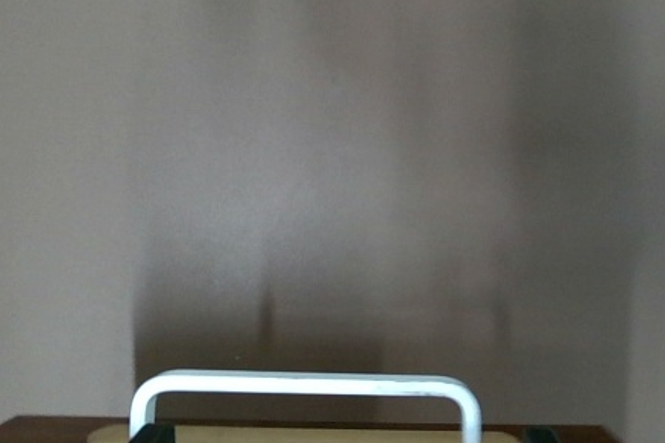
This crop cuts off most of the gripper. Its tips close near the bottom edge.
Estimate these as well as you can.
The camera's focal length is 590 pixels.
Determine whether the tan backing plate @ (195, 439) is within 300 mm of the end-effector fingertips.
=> yes
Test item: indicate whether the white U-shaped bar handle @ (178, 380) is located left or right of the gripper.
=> left
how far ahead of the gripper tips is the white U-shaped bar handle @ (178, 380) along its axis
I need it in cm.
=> 11.6
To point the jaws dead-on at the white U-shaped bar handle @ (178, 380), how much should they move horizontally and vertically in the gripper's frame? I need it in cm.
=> 9.0 left and 2.6 down
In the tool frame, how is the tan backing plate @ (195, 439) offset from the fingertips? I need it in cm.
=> 7.9 left, 5.0 down and 10.4 forward
